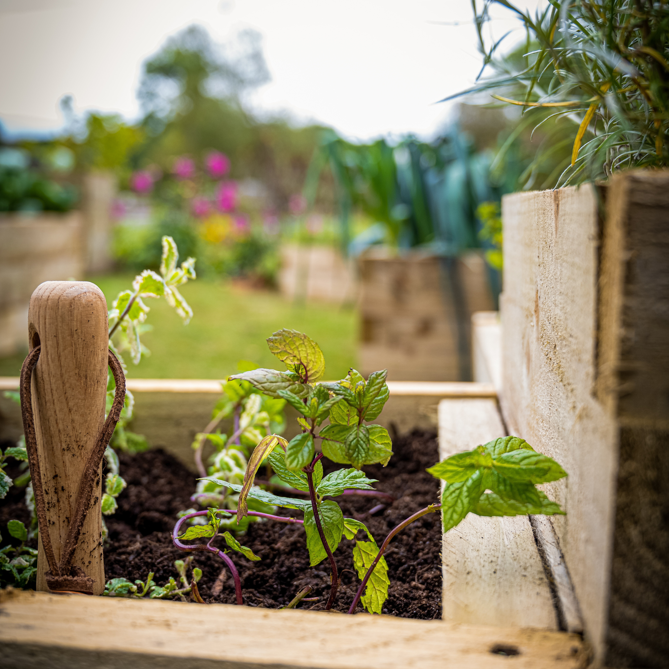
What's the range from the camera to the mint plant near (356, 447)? 37.8 cm.
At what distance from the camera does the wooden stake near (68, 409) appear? 38.9 cm.
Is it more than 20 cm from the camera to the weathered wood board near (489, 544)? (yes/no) Yes.
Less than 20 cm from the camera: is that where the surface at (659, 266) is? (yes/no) No.
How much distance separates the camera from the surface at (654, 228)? 30.5 cm.
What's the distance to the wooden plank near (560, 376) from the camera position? 39.0 cm.
